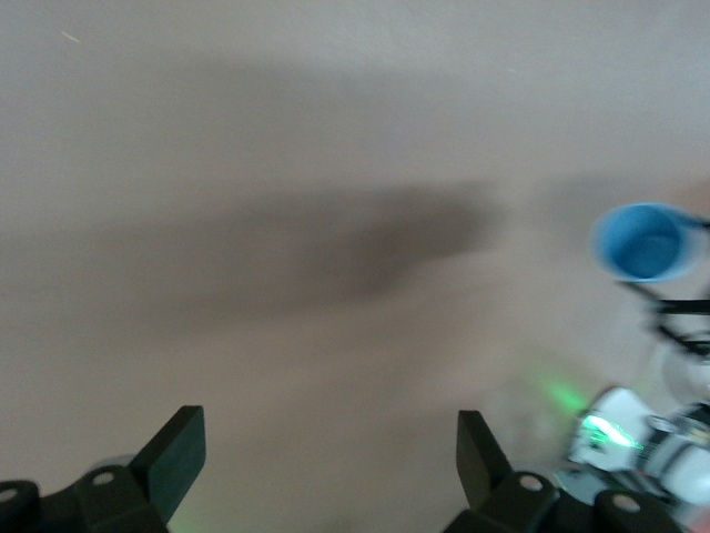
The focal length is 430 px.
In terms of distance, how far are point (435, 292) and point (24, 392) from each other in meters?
0.47

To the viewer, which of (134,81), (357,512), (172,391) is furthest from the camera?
(357,512)

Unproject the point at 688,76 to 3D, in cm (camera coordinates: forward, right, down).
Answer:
(65.7, 50.8, -30.0)

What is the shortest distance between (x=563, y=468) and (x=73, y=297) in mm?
1154

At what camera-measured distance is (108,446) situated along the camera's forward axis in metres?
0.45

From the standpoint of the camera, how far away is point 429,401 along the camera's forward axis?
2.269 feet

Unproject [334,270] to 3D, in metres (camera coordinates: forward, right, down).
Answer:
(0.496, -0.028, -0.001)

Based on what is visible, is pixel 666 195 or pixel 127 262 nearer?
pixel 127 262

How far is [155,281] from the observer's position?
0.40m

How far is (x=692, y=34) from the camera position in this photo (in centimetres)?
62.2

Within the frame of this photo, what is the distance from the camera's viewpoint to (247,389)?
20.03 inches

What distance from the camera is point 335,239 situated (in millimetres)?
479

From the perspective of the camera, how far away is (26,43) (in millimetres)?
294

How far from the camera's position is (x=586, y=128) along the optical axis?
599 mm

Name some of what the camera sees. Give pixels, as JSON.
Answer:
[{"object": "cup", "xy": [641, 240]}]

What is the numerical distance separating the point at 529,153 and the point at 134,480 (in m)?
0.58

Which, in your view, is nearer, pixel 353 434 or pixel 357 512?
pixel 353 434

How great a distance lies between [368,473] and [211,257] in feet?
1.54
